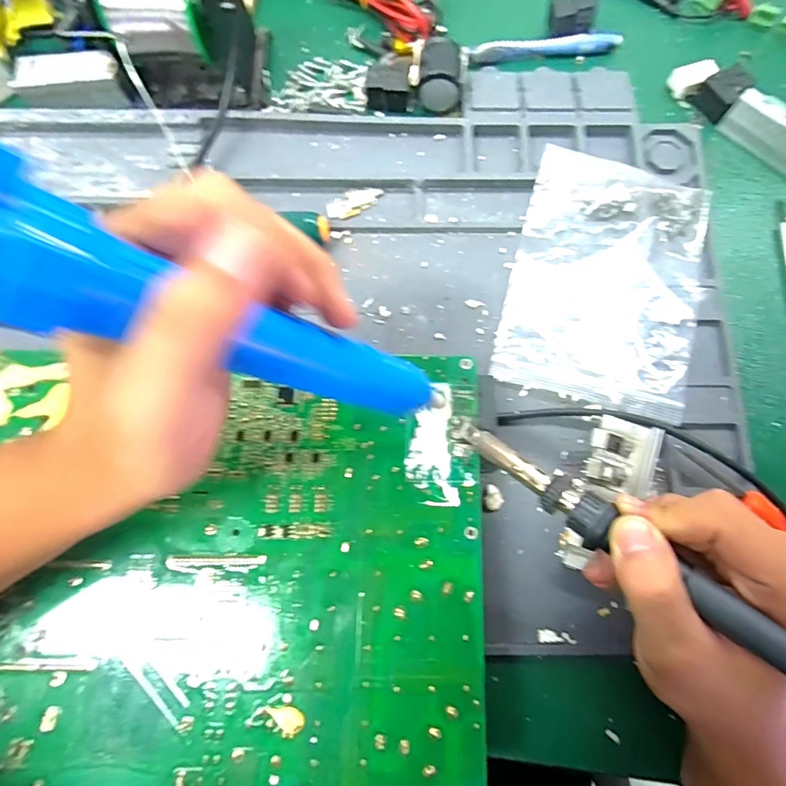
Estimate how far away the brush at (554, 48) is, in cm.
34.5
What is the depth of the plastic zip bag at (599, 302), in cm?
30.2
